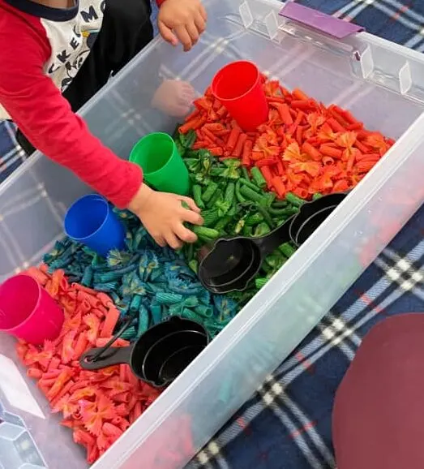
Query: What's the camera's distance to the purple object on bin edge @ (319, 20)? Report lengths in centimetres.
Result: About 152.4 cm.
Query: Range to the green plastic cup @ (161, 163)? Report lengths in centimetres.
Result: About 158.5 cm.
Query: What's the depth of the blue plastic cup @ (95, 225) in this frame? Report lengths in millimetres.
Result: About 1582 mm.
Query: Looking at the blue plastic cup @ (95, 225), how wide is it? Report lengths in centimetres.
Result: About 7.2 cm.
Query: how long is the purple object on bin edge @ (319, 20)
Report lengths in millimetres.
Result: About 126 mm.
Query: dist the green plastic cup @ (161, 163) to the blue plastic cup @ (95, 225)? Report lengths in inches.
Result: About 5.5 in.
